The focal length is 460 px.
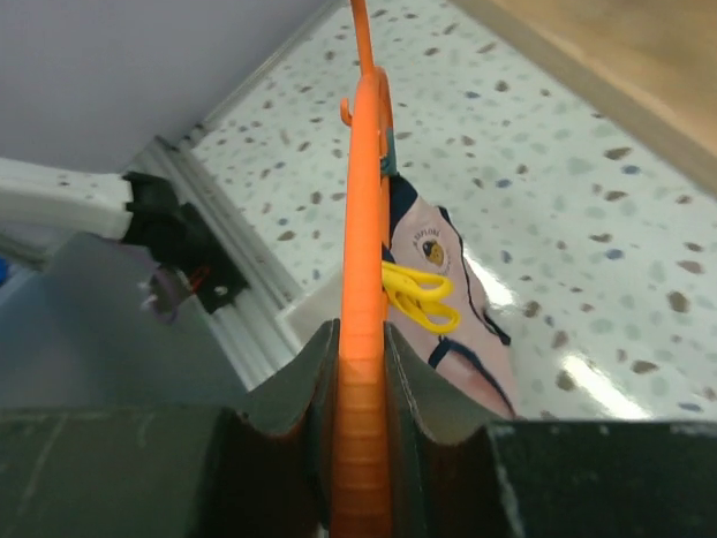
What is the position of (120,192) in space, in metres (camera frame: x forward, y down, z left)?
(0.521, -0.087, 0.273)

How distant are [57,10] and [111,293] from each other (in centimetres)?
40.3

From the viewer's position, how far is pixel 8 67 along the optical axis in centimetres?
63.8

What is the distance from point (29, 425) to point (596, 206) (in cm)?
53.0

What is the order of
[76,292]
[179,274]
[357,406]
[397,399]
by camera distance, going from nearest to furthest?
[397,399] < [357,406] < [179,274] < [76,292]

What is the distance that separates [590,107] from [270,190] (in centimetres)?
43.3

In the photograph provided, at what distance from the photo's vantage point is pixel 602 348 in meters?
0.426

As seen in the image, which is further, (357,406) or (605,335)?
(605,335)

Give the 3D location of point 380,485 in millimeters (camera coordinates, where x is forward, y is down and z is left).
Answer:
(94, 46, -5)

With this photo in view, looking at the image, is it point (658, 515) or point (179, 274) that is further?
point (179, 274)

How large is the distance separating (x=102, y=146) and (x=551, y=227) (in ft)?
2.394

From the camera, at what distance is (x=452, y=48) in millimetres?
637

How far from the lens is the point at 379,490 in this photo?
9.3cm

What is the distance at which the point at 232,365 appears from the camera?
1.886 ft

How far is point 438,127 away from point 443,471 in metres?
0.595

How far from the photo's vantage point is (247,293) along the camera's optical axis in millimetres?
611

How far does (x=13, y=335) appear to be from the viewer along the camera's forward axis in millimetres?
764

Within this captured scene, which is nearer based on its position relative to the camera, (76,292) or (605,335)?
(605,335)

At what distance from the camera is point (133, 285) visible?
69.8 cm

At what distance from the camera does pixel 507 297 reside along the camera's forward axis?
0.478 m

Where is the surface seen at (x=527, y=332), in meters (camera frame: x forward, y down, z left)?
(0.458, 0.065, -0.172)

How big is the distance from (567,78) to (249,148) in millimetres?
463

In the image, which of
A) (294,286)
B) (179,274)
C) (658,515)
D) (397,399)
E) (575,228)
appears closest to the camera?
(658,515)
